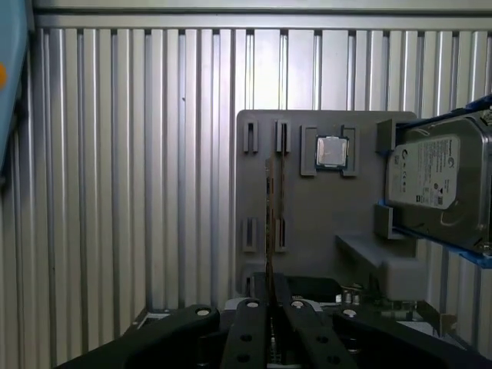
Query: If the camera pans right, does the hard drive at pixel <440, 163> leave the frame later or earlier than whatever is at the centre right now?
[A] earlier
[B] later
Result: [B] later
Query: For someone facing the camera, would it be right to tell them the square silver chip at pixel <330, 146> is on their right compared to the hard drive at pixel <440, 163>?
[A] no
[B] yes
Result: [B] yes
Query: If the camera were level and pointing due south, would the square silver chip at pixel <330, 146> be toward the west or east?
[A] west
[B] east
Result: [A] west
